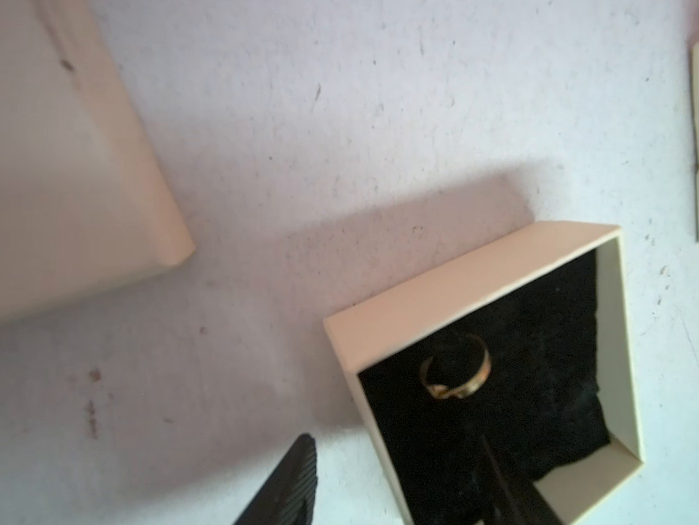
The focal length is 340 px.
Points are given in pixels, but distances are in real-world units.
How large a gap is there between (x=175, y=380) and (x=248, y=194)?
5.1 centimetres

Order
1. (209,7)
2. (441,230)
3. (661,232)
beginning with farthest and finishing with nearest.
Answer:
(661,232) > (441,230) > (209,7)

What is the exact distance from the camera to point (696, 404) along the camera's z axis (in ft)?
0.51

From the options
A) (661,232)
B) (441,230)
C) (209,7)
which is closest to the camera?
(209,7)

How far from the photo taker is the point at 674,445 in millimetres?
158

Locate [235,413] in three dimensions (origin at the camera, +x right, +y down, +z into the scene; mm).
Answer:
(-32, 41, 103)

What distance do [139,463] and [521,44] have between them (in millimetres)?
160

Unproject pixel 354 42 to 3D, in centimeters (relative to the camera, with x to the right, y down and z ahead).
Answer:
(0.2, -5.5, 9.0)

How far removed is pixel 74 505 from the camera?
98 mm

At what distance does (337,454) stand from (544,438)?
0.231 ft

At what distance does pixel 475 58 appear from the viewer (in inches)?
3.85

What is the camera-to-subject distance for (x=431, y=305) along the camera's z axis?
85mm

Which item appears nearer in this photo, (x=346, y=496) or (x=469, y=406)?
(x=469, y=406)

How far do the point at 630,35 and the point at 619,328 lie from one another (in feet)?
0.33

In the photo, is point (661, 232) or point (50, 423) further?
point (661, 232)

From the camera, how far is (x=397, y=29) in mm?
92

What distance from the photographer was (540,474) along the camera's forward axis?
0.11 m

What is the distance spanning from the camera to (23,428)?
0.302 ft

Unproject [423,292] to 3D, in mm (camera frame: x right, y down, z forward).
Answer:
(21, 8, 93)

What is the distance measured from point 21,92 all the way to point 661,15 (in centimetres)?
18.6

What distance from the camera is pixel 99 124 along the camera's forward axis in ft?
0.22

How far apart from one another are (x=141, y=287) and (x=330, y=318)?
0.05 metres

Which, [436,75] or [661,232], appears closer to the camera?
[436,75]
